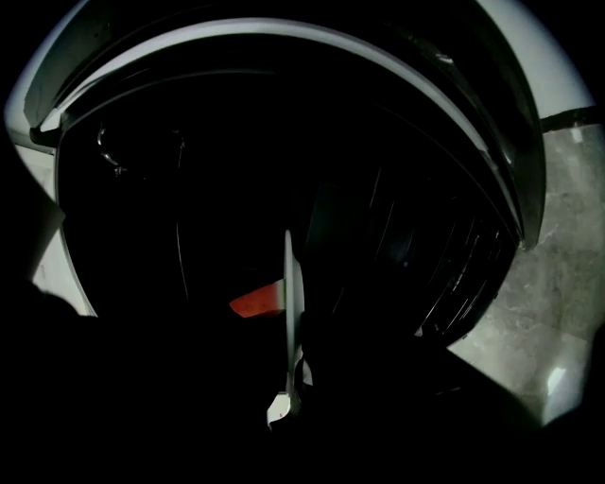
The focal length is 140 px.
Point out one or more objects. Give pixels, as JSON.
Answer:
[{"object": "wedge", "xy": [252, 302]}, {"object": "plate", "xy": [291, 293]}]

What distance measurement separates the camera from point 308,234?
15.87 inches

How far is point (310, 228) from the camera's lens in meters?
0.399
